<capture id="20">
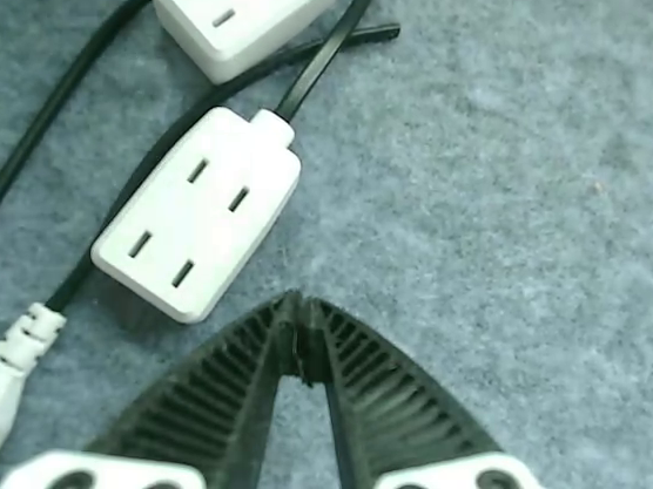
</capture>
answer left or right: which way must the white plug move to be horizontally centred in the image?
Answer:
right
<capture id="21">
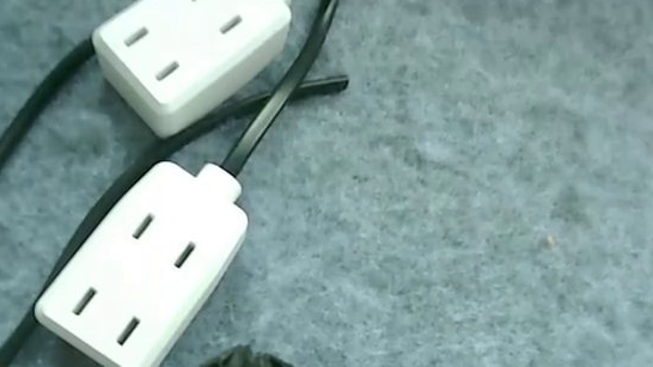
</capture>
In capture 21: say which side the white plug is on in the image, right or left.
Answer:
left
